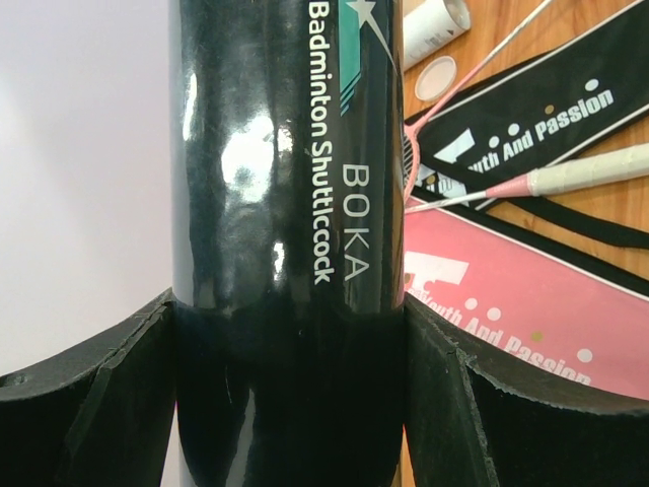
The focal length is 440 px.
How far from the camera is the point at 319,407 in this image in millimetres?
101

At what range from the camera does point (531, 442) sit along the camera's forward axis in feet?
0.221

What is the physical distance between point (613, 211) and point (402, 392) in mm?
356

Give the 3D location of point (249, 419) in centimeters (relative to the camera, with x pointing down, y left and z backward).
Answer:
(4.1, 1.7, -10.0)

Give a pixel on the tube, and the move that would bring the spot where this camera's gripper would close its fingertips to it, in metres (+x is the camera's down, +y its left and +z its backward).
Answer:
(288, 203), offset (-0.028, -0.004, 0.052)

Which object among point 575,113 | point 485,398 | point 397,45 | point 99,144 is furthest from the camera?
point 99,144

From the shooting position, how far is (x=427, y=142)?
1.885ft

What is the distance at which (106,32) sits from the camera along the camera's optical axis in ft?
2.355

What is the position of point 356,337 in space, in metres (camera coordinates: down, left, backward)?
(0.022, -0.007, -0.103)

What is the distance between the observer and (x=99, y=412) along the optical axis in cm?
7.8

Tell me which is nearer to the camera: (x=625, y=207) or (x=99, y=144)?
(x=625, y=207)

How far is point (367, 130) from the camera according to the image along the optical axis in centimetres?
10.2

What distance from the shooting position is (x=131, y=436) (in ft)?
0.308

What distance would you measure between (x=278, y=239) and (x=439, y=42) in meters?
0.613

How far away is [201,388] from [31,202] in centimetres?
66.1

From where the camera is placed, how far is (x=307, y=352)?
0.326 ft
